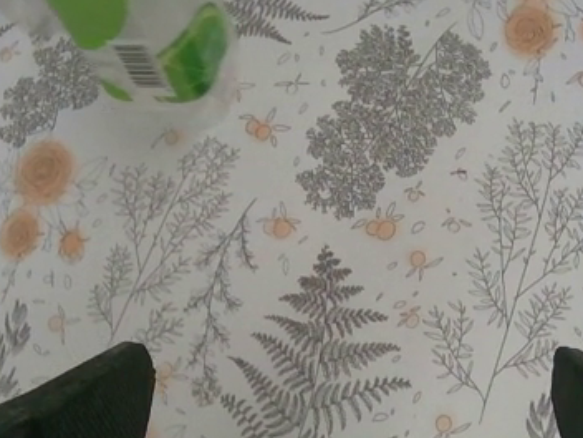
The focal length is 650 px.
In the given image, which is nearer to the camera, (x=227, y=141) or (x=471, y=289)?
(x=471, y=289)

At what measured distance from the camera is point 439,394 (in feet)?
1.086

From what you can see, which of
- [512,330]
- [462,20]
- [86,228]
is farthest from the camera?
[86,228]

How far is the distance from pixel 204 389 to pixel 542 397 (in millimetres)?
184

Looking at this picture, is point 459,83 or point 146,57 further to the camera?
point 459,83

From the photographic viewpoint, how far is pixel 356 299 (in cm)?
35.6

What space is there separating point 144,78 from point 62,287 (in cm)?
17.2

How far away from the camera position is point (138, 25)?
25.8 centimetres

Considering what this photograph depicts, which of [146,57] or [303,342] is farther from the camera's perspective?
[303,342]

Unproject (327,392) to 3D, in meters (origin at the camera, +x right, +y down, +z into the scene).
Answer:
(0.020, 0.094, 0.346)

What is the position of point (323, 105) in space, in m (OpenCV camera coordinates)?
(0.020, -0.067, 0.392)

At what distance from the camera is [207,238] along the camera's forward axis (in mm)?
388

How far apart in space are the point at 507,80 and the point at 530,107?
0.021m

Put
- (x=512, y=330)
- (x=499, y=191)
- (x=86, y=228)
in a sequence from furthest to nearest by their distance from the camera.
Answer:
(x=86, y=228)
(x=499, y=191)
(x=512, y=330)

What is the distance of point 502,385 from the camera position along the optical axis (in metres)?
0.324

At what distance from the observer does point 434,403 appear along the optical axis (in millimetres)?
330

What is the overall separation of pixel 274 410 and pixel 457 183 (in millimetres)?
162

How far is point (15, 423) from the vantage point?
98 mm

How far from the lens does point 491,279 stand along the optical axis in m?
0.340

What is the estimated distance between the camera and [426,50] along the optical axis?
38.4cm

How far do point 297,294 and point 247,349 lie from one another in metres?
0.042

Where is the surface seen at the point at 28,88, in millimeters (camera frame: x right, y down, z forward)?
(-172, -84, 449)

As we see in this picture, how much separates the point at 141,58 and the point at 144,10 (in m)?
0.026
